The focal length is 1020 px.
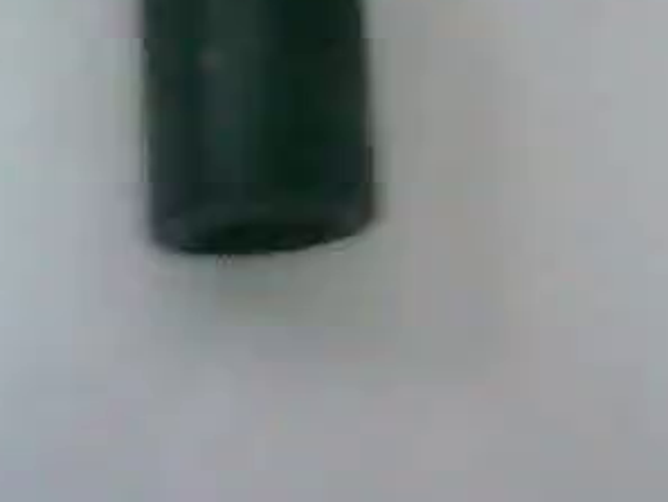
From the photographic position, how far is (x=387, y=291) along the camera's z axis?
0.652ft

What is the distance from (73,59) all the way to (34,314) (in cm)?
5.3

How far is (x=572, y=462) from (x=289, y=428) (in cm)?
5.7

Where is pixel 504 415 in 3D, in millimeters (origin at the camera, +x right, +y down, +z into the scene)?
(34, 32, 202)

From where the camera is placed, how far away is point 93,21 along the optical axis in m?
0.194

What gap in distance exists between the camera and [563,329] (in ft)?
0.643

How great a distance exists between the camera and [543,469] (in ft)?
0.668

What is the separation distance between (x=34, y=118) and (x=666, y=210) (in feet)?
0.400

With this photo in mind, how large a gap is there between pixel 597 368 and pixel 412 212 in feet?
0.153

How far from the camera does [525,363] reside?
7.82 inches

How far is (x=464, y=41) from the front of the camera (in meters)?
0.185

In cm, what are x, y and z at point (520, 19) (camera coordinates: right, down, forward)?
(3.4, -4.2, 18.3)

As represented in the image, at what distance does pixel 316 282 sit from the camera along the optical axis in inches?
7.88

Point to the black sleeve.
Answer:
(253, 77)

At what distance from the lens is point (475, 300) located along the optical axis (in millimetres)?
197
